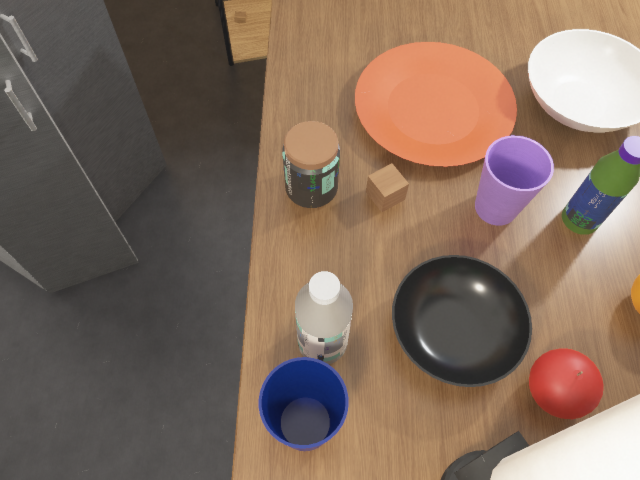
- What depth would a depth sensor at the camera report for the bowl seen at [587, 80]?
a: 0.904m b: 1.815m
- a
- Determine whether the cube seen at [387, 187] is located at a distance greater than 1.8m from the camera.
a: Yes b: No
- b
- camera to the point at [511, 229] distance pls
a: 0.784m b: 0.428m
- a
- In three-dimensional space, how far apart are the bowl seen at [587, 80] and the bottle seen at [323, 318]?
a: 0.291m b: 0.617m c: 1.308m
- b
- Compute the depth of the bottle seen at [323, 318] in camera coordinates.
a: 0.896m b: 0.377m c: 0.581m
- c
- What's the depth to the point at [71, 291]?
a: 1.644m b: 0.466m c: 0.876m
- a
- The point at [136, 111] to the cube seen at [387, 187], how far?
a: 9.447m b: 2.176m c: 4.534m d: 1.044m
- d
